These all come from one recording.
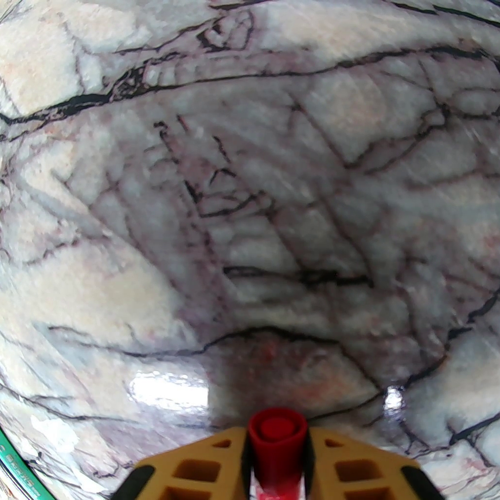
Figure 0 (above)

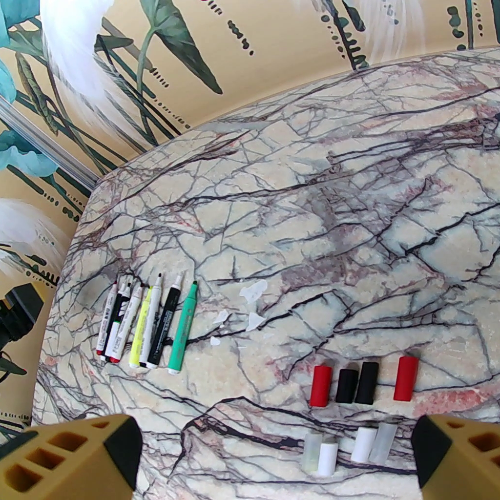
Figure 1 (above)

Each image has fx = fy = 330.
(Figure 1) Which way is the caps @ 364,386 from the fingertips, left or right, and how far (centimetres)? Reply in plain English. 6.8 cm to the right or so.
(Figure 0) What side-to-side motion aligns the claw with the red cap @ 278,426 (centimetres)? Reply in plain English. Roughly 0.3 cm to the left for the red cap @ 278,426.
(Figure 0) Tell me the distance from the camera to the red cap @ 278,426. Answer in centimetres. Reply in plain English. I'd estimate 8.4 cm.
